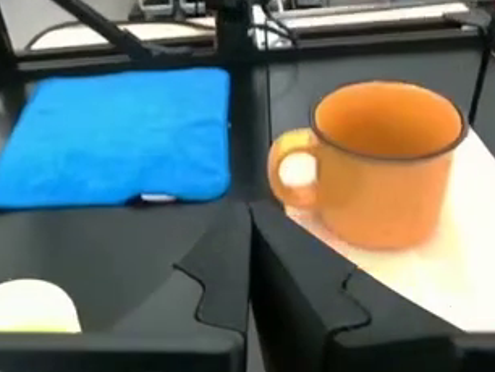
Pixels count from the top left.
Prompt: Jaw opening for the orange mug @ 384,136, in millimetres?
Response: I'd estimate 120 millimetres.

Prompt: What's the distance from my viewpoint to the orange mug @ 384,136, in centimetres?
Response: Somewhere near 43.1 centimetres.

